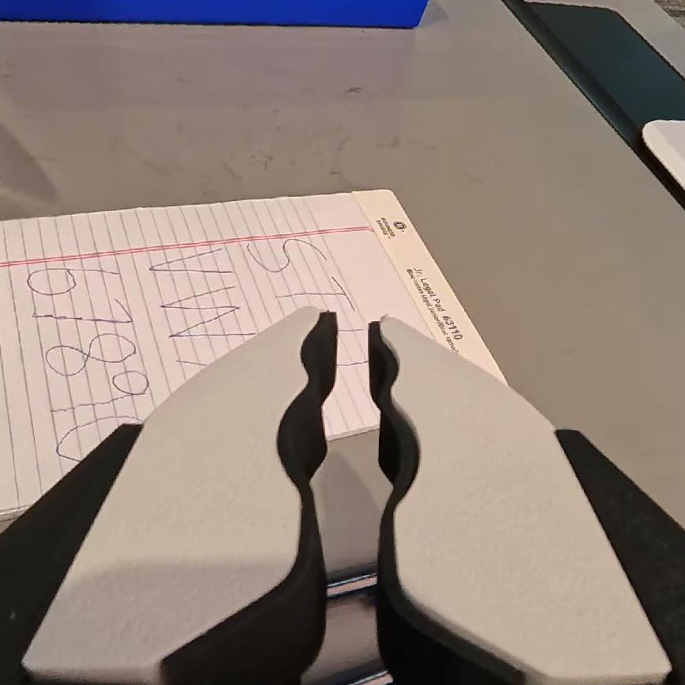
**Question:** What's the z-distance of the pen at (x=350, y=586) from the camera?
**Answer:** ~7.7 in

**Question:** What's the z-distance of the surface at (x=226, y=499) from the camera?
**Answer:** ~3.2 in

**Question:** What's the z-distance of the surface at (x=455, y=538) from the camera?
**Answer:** ~3.0 in

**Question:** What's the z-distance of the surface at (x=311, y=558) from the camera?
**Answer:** ~2.8 in

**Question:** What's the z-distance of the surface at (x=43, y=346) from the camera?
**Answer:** ~9.1 in

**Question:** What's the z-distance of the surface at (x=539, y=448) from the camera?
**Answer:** ~3.5 in

